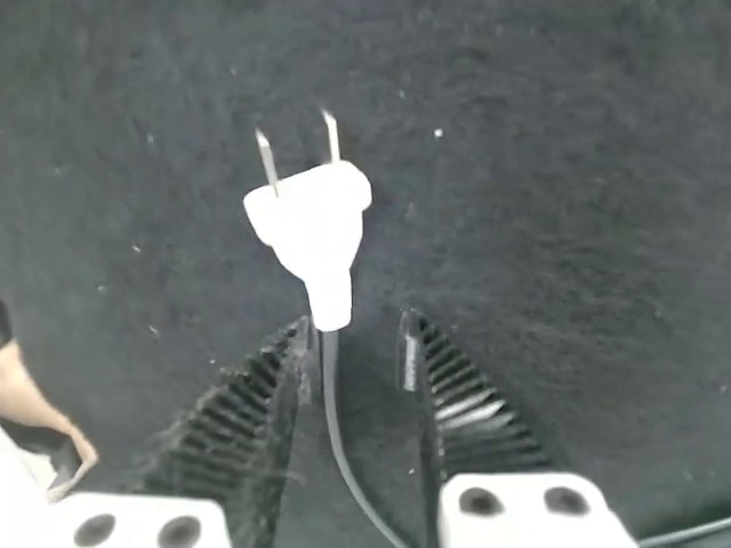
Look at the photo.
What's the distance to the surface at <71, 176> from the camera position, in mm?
That's 113mm.
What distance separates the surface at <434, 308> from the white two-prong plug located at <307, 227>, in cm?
Straight line: 4cm.
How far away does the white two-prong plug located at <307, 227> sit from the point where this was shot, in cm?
10cm.
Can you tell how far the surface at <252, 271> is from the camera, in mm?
122mm.
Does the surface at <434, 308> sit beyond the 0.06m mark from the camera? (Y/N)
Y
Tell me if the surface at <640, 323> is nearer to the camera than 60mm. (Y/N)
N
